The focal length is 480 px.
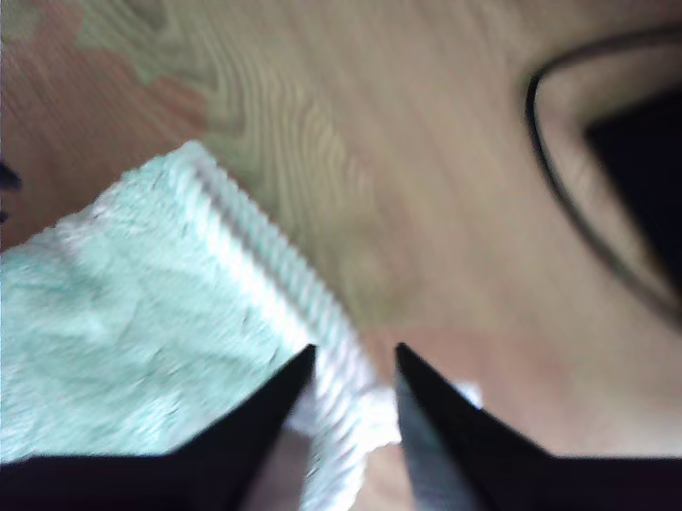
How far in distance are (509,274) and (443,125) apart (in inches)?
3.13

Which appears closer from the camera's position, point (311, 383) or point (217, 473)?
point (217, 473)

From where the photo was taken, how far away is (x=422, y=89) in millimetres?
240

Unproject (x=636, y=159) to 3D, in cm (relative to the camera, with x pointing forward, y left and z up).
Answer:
(24.5, -14.6, 5.0)

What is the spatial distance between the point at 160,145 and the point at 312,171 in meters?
0.067

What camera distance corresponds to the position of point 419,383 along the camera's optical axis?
105 millimetres

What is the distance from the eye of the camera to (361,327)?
0.687 feet

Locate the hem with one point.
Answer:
(277, 287)

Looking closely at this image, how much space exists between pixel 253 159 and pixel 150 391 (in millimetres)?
106

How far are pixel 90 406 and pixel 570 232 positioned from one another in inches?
8.68

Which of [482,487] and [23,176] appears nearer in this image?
[482,487]

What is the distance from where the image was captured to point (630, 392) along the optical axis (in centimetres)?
22.4

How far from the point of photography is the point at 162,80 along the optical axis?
0.218 meters

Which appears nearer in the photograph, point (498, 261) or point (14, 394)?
point (14, 394)

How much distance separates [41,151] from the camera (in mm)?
203

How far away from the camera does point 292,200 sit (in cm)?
21.7

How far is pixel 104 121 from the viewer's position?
21.0cm

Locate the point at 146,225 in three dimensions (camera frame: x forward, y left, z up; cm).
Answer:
(17.9, 7.5, 1.2)
